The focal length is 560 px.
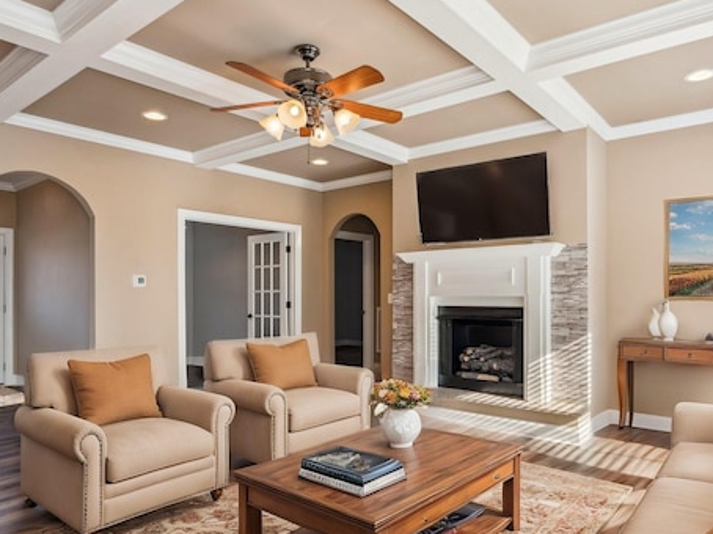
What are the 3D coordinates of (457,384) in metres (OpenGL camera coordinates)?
(1.01, -1.16, -5.37)

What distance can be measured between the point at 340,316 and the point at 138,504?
7.64 metres

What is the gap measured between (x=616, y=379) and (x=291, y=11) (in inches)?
160

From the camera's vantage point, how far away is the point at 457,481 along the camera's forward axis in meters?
2.26

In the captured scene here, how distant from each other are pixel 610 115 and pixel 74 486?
177 inches

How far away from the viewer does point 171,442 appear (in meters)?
2.94

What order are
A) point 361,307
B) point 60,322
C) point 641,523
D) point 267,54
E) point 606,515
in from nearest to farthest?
point 641,523 → point 606,515 → point 267,54 → point 60,322 → point 361,307

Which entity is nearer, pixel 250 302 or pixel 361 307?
pixel 250 302

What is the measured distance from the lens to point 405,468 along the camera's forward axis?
2385 mm

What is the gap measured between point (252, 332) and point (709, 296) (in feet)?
17.4

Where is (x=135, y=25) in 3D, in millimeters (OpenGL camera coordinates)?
(-1093, 1196, -2954)

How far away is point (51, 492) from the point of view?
9.40 feet

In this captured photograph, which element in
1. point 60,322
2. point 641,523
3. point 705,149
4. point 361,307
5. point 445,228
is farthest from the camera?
point 361,307

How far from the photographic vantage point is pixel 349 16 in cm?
305

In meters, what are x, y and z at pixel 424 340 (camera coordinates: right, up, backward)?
(0.69, -0.73, -5.45)

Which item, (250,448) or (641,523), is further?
(250,448)

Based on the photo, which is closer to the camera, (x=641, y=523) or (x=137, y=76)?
(x=641, y=523)

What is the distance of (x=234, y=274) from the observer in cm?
899

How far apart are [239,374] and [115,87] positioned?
7.20 ft

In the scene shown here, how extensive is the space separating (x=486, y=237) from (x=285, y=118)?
2.55m

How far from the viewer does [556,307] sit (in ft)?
15.2

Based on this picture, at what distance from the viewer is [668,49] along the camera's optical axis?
3.30 m

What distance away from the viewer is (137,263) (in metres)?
5.47
